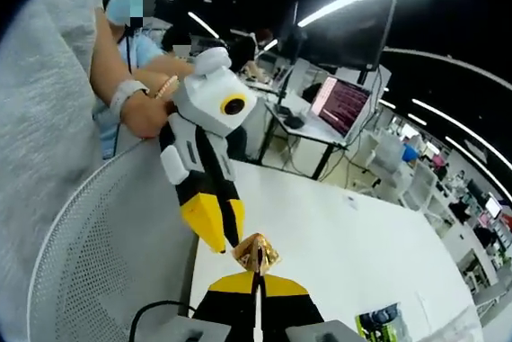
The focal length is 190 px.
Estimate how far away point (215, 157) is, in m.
0.190
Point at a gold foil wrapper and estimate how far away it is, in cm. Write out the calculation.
Position in the image: (254, 253)
Opposite edges: (242, 267), (269, 242)
Span in pixels = sqrt((269 - 242)^2 + (267 - 242)^2) = 37 px
Real span: about 2.6 cm
Depth = focal length * real span / span in pixels = 190 * 2.6 / 37 = 13.4 cm
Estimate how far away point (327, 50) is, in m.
0.720
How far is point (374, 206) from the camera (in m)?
0.632
